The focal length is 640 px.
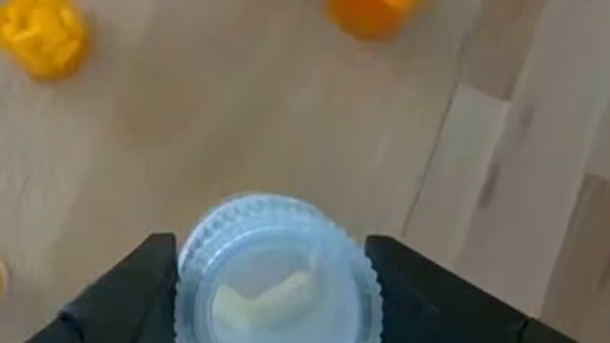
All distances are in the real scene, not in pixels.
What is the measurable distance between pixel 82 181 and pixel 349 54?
0.076m

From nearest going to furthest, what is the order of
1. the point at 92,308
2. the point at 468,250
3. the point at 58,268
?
the point at 92,308
the point at 58,268
the point at 468,250

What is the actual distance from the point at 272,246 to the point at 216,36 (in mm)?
86

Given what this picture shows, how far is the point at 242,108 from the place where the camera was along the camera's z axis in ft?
0.538

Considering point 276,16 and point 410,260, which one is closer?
point 410,260

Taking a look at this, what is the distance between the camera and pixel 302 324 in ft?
0.305

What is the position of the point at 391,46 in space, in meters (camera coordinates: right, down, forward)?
(0.022, -0.033, 0.170)

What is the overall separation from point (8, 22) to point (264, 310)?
0.083m

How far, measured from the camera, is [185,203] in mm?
160

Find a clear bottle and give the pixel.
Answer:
(278, 302)

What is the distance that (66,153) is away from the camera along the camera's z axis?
0.517 ft

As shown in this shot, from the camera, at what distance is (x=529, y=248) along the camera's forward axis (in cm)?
32.1

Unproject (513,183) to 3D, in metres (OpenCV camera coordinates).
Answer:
(0.099, 0.006, 0.324)

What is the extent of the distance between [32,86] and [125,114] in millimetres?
26

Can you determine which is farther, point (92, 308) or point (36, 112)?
point (36, 112)

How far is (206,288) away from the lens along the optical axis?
92mm

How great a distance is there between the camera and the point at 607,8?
33.9cm

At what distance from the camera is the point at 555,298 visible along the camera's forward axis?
0.319 m
